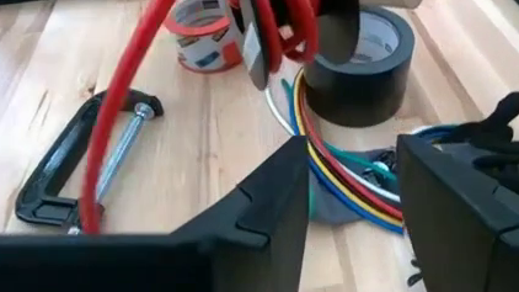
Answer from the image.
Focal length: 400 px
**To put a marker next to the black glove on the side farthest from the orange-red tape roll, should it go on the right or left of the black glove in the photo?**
Right

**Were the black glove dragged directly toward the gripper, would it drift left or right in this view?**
Left

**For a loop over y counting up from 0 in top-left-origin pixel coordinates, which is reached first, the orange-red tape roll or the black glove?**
The orange-red tape roll

